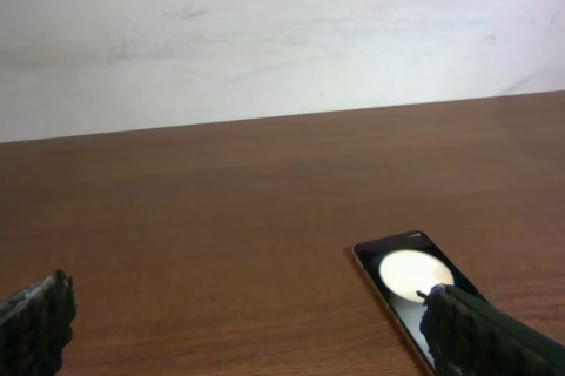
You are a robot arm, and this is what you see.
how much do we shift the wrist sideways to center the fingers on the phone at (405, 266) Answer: Roughly 13 centimetres right for the phone at (405, 266).
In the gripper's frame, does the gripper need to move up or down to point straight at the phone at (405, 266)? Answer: You'd move down.
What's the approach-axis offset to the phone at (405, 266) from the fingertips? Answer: Close to 18 centimetres.
